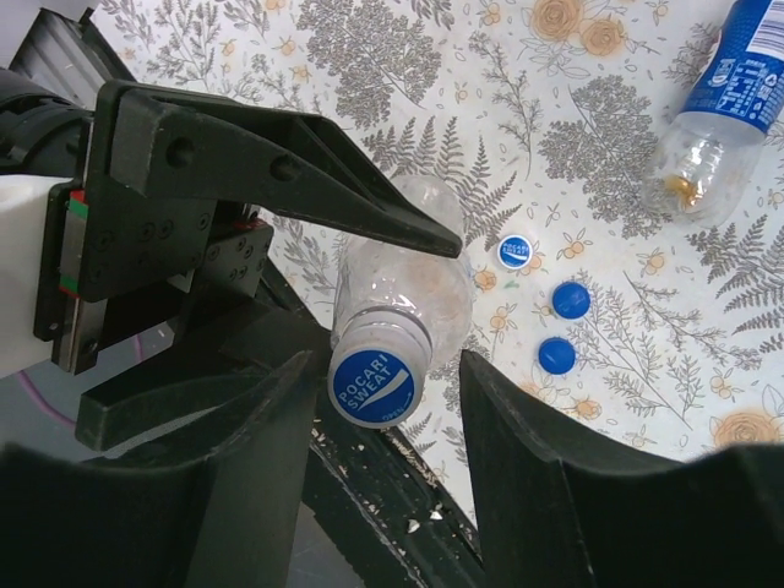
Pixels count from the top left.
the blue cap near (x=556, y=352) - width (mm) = 29
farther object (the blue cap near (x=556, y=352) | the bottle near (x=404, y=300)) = blue cap
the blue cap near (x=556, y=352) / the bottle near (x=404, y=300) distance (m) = 0.272
